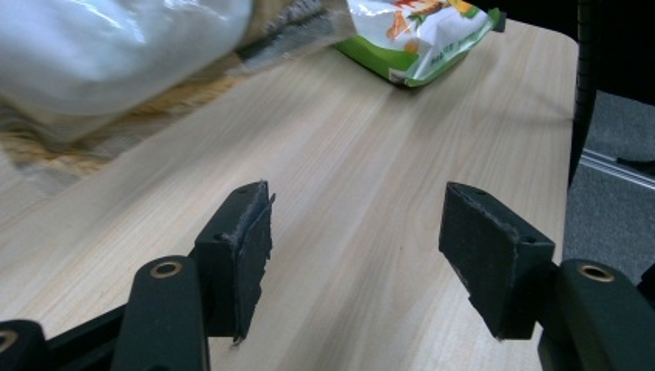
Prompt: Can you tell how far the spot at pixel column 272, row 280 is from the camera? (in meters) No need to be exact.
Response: 0.17 meters

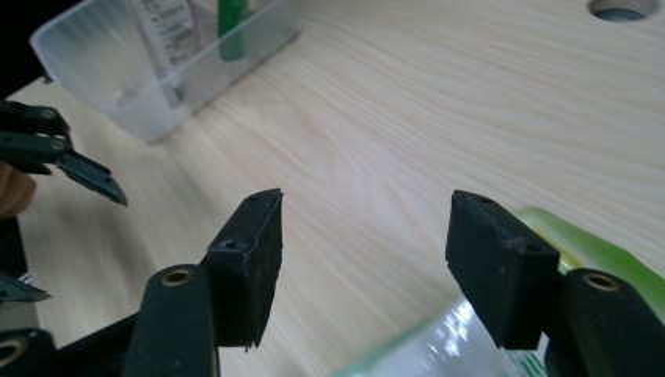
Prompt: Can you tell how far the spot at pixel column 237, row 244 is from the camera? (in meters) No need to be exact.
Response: 0.07 meters

